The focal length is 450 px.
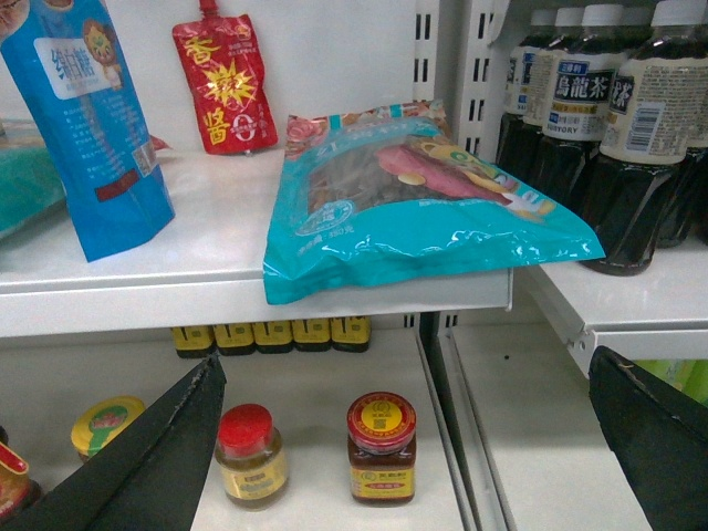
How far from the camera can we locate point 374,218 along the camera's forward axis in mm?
281

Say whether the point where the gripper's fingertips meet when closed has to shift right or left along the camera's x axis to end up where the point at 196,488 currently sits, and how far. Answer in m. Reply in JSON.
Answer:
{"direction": "left", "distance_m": 0.041}

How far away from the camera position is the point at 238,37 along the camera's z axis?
20.29 inches

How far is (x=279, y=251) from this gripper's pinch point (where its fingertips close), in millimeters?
201

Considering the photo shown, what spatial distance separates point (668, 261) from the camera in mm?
419

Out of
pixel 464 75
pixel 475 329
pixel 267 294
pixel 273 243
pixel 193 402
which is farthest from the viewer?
pixel 475 329

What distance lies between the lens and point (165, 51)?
20.70 inches

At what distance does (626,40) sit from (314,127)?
34.4cm

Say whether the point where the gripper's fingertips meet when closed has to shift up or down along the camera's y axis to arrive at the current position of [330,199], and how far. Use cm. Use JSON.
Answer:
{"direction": "up", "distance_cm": 8.1}

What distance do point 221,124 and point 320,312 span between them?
358 mm

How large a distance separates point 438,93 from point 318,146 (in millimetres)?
218

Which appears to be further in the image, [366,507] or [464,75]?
[464,75]

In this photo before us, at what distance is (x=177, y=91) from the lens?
548mm

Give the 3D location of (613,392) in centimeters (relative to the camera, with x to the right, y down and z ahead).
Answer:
(5.2, 2.4, 9.1)

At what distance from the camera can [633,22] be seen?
381 mm

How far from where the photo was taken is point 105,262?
0.317 m

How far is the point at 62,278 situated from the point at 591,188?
425 millimetres

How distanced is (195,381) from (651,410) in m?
0.086

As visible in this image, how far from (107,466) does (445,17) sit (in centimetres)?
62.3

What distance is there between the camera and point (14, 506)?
448 millimetres

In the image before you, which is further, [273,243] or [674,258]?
[674,258]

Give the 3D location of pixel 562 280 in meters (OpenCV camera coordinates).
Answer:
(0.177, 0.002, 0.395)

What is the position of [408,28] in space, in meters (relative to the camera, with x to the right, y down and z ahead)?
(0.055, -0.308, 0.542)

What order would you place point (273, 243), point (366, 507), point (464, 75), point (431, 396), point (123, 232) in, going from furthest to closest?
1. point (431, 396)
2. point (464, 75)
3. point (366, 507)
4. point (123, 232)
5. point (273, 243)

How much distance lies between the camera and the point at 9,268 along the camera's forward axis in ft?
1.035

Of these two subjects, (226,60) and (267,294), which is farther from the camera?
(226,60)

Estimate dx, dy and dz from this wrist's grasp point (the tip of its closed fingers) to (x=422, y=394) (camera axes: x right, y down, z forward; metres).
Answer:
(0.076, 0.148, 0.548)
